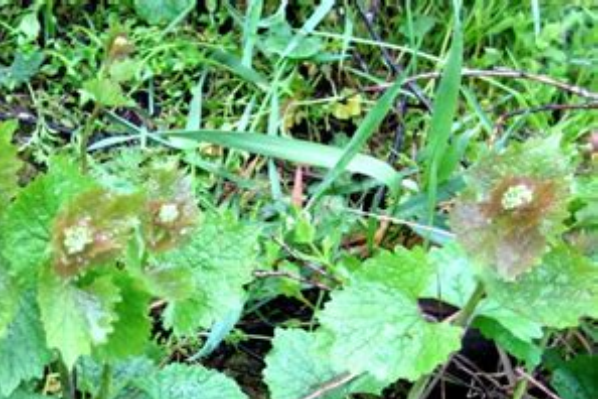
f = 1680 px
Looking through the camera, the grass blade seen at x=284, y=150 is about ninety centimetres away.
